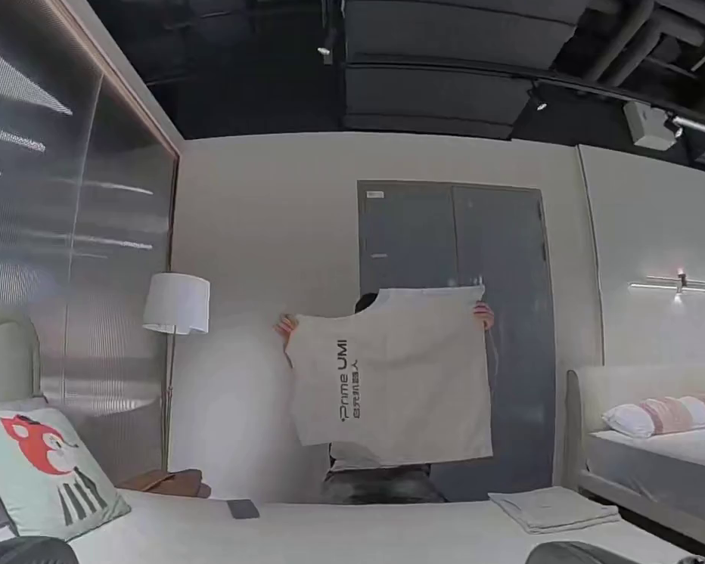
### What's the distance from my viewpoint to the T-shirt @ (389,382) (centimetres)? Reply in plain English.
136 cm, roughly.

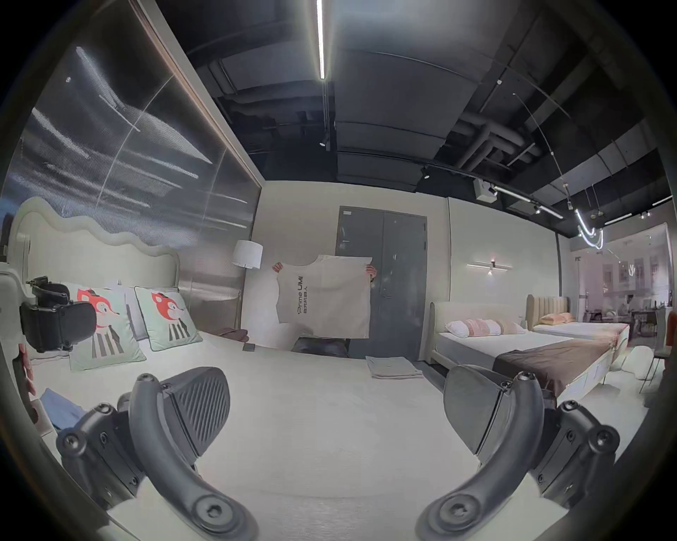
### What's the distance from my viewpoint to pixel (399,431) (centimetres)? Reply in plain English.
49 cm, roughly.

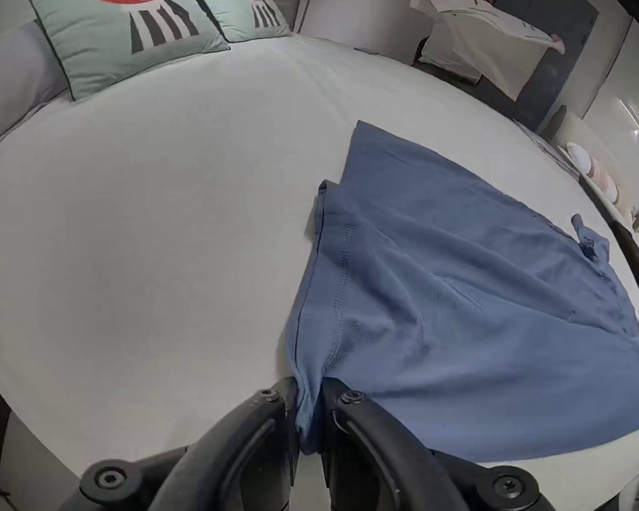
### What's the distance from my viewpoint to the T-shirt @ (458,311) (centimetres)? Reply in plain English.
17 cm, roughly.

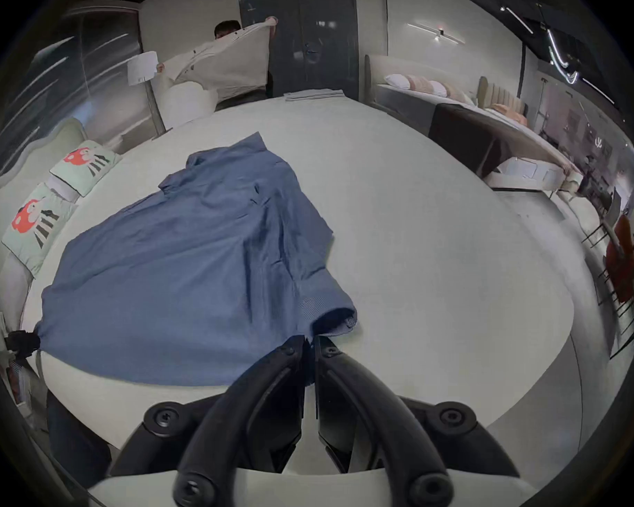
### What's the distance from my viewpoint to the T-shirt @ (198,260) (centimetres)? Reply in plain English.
18 cm, roughly.

